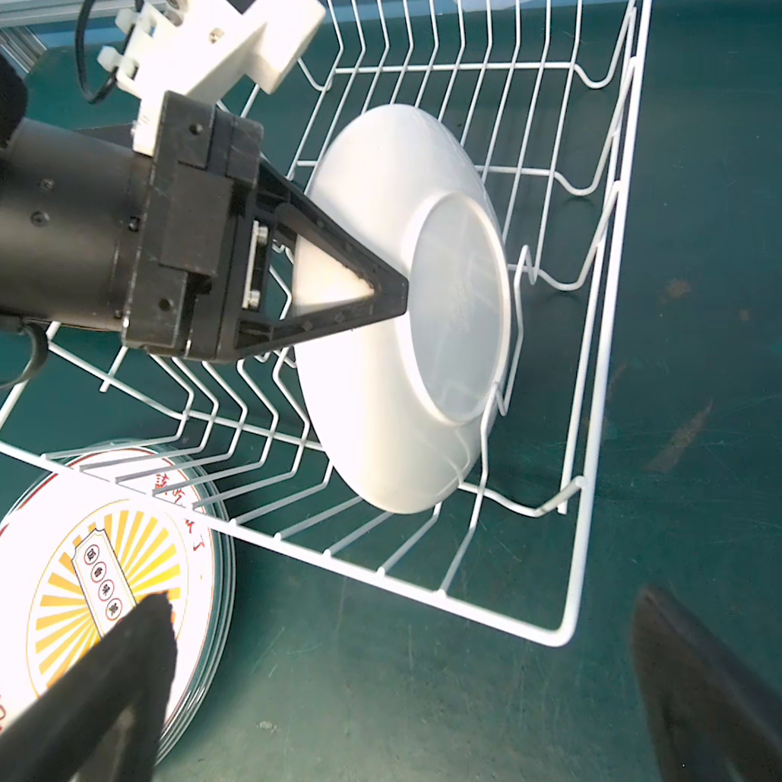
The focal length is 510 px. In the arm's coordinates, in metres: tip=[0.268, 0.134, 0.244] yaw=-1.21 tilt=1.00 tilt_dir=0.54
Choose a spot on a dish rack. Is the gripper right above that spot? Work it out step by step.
Dish rack: pixel (558, 634)
Where the gripper would land: (494, 620)
Gap right in the picture: about 0.032 m
Gap up in the picture: about -0.005 m
Picture right, in the arm's axes = (cos(yaw), sin(yaw)) = (cos(-1.21), sin(-1.21)) = (0.353, -0.936)
Picture up, in the arm's axes = (-sin(yaw), cos(yaw)) = (0.936, 0.353)
Move = gap right * picture right + gap up * picture up = 0.032 * (0.353, -0.936) + (-0.005) * (0.936, 0.353) = (0.007, -0.032) m
Goal = tip + move = (0.268, 0.134) + (0.007, -0.032) = (0.275, 0.102) m
Distance to move = sqrt(0.007^2 + (-0.032)^2) = 0.033 m
Lined up (within 0.02 m)? 0.033 >= 0.02, so no
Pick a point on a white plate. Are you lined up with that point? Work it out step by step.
White plate: pixel (370, 394)
Where the gripper would land: (494, 620)
Gap right in the picture: about -0.033 m
Gap up in the picture: about 0.080 m
Picture right, in the arm's axes = (cos(yaw), sin(yaw)) = (cos(-1.21), sin(-1.21)) = (0.353, -0.936)
Picture up, in the arm's axes = (-sin(yaw), cos(yaw)) = (0.936, 0.353)
Move = gap right * picture right + gap up * picture up = -0.033 * (0.353, -0.936) + 0.080 * (0.936, 0.353) = (0.063, 0.059) m
Goal = tip + move = (0.268, 0.134) + (0.063, 0.059) = (0.331, 0.193) m
Distance to move = sqrt(0.063^2 + 0.059^2) = 0.086 m
Lined up (within 0.02 m)? 0.086 >= 0.02, so no
